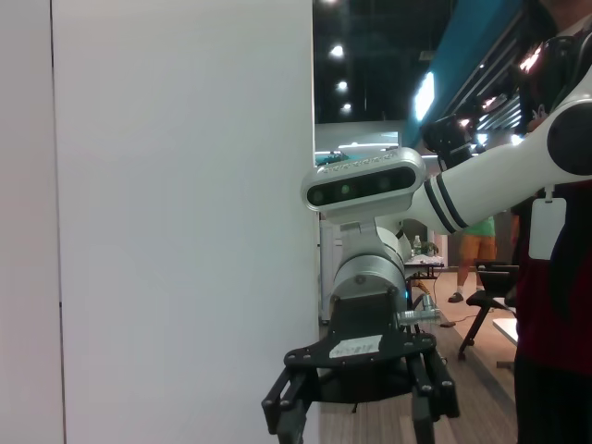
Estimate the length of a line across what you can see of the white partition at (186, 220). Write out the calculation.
Physical span ~ 38.4 cm
Opposite edges: (60, 224), (315, 217)
Span in pixels = sqrt((315 - 60)**2 + (224 - 217)**2) = 255 px
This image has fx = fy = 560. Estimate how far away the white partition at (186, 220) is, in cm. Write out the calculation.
Distance = focal length * physical span / span in pixels = 560 * 38.4 / 255 = 84.3 cm
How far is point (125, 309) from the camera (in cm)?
84.0
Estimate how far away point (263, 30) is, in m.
0.769
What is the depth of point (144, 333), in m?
0.838
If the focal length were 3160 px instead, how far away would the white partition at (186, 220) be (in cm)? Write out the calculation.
Distance = focal length * physical span / span in pixels = 3160 * 38.4 / 255 = 475.9 cm
